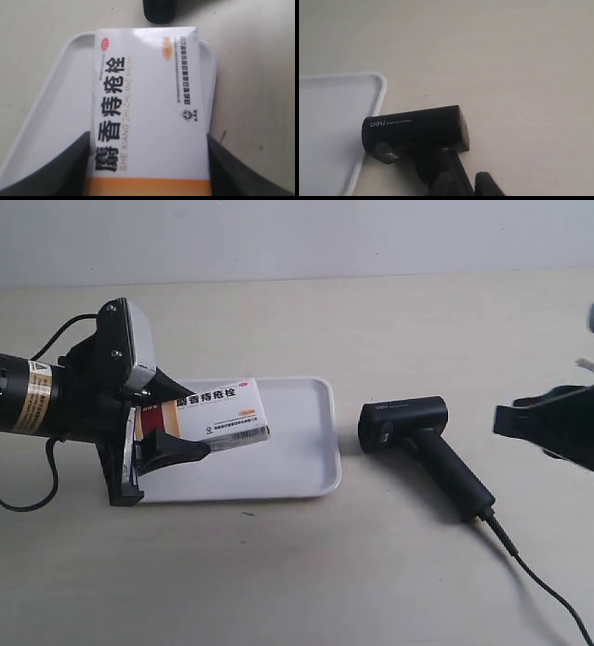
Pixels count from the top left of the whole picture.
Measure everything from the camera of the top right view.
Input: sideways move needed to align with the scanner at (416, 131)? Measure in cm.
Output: left by 4 cm
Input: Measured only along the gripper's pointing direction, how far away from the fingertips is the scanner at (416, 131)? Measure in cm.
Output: 12 cm
